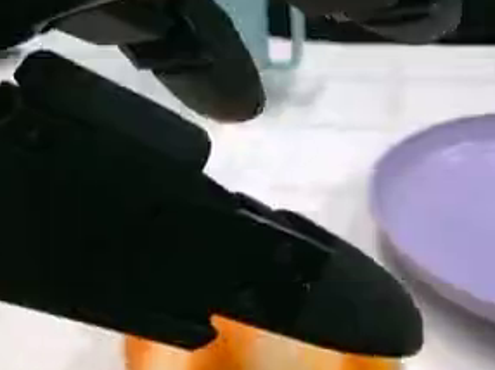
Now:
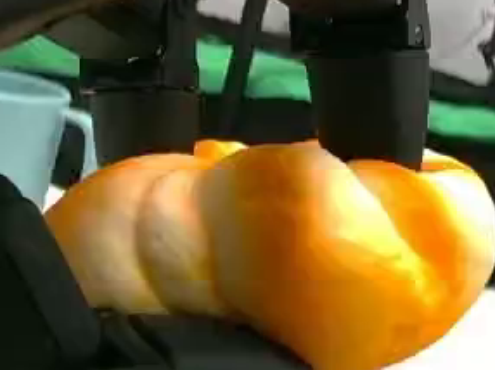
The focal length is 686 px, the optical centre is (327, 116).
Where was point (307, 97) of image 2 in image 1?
out of view
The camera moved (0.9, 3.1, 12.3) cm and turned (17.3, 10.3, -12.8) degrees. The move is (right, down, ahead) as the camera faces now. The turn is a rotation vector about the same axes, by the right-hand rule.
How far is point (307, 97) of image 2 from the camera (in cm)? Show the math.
In image 1: out of view, so can't triangulate
Depth by eye ≈ 84.0 cm
